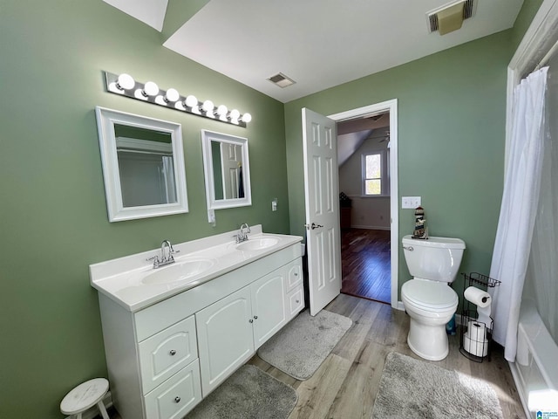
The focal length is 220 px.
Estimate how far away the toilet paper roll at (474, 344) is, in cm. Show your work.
Edge pixels: (462, 345), (487, 345)
Real span: about 17.9 cm
Apparent span = 487 - 462 = 25 px
Distance = focal length * real span / apparent span = 220 * 17.9 / 25 = 157.5 cm
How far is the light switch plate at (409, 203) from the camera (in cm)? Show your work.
Edge pixels: (401, 203), (421, 203)
Real span: about 19.4 cm
Apparent span = 421 - 401 = 20 px
Distance = focal length * real span / apparent span = 220 * 19.4 / 20 = 213.4 cm
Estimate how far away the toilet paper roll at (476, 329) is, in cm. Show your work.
Edge pixels: (476, 321), (476, 340)
Real span: about 14.2 cm
Apparent span = 340 - 321 = 19 px
Distance = focal length * real span / apparent span = 220 * 14.2 / 19 = 164.4 cm
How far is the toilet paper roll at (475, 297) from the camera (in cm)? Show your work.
Edge pixels: (463, 291), (491, 303)
Real span: about 20.5 cm
Apparent span = sqrt((491 - 463)^2 + (303 - 291)^2) = 30 px
Distance = focal length * real span / apparent span = 220 * 20.5 / 30 = 150.3 cm
